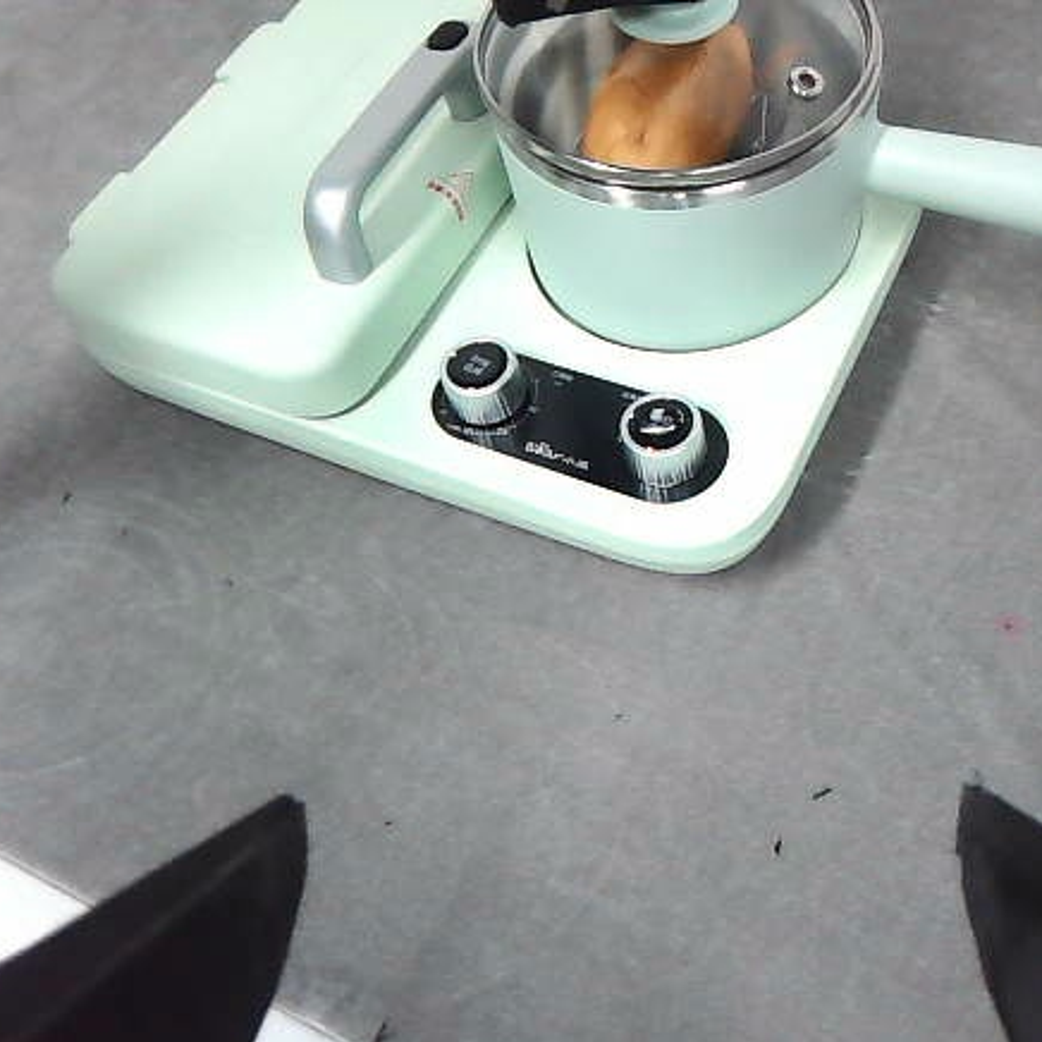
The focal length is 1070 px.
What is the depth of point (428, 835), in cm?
42.9
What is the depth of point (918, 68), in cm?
62.3
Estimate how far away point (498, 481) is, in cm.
44.6
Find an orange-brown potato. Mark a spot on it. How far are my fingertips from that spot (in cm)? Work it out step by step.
Where the fingertips would meet: pixel (640, 828), depth ≈ 12.3 cm
Orange-brown potato: pixel (667, 103), depth ≈ 42.8 cm
Forward = object depth − fingertip depth = 42.8 − 12.3 = 30.5 cm
Right of the fingertips ≈ 1.3 cm
Down from the fingertips ≈ -21.4 cm
Total distance = √(forward² + right² + down²) = √(30.5² + 1.3² + (-21.4)²) = 37.3 cm
